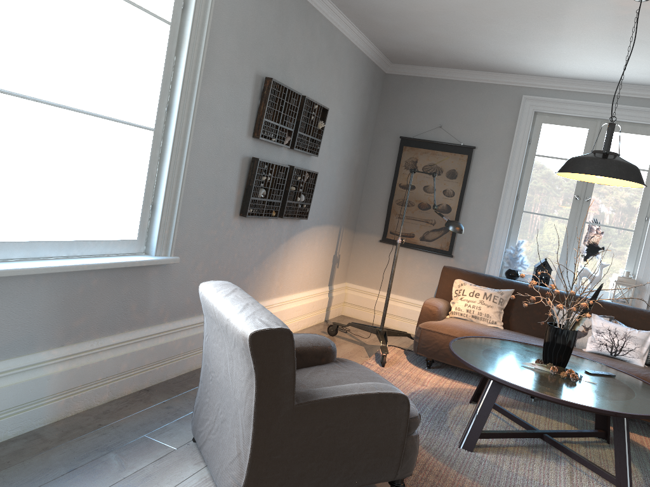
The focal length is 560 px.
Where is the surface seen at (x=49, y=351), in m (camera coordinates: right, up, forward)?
(-1.27, -0.52, 2.59)

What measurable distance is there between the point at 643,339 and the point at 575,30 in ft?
7.77

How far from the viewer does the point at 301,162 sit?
4.60m

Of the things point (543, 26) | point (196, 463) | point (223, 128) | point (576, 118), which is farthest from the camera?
point (576, 118)

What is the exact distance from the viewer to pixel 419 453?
3.03m

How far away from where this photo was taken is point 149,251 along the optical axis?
3.14 metres

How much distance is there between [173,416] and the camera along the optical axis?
2956 mm

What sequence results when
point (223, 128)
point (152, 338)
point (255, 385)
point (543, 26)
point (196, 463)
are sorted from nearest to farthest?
point (255, 385)
point (196, 463)
point (152, 338)
point (223, 128)
point (543, 26)

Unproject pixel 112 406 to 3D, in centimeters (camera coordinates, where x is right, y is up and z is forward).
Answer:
(-111, -87, 294)

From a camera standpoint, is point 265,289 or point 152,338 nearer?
point 152,338

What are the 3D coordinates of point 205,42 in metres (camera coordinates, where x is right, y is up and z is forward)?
(-0.66, 1.09, 3.12)

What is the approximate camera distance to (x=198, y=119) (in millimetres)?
3265

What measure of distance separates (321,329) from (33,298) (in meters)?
3.22

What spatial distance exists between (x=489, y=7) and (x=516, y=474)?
2967 millimetres

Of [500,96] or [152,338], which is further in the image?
[500,96]

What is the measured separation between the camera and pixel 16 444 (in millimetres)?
2409

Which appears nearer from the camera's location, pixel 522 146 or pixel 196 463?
pixel 196 463

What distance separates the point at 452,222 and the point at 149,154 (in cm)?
231

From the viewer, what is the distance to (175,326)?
343 cm

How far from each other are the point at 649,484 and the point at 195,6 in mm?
3654

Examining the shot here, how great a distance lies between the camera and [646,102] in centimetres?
507

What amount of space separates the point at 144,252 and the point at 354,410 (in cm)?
158

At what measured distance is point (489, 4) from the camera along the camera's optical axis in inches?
150
